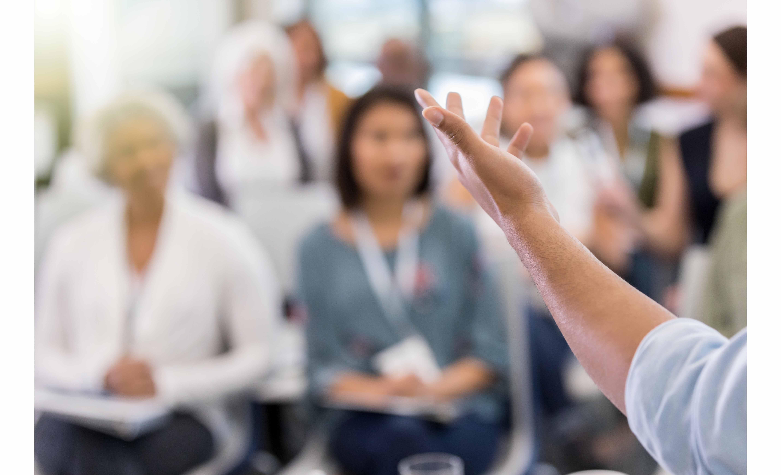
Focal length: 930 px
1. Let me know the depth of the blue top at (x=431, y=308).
1.96 m
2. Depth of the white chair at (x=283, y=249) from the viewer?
2.42 m
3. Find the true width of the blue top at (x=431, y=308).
0.43 m
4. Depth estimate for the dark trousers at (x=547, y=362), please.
2.10 m
